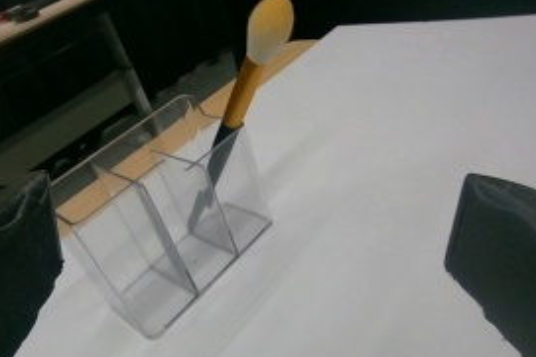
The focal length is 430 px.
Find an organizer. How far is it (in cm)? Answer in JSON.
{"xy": [160, 225], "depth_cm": 25.2}
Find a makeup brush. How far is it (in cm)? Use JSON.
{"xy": [272, 16], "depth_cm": 22.0}
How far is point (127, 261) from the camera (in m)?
0.245
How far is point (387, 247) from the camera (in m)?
0.275
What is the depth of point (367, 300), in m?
0.248
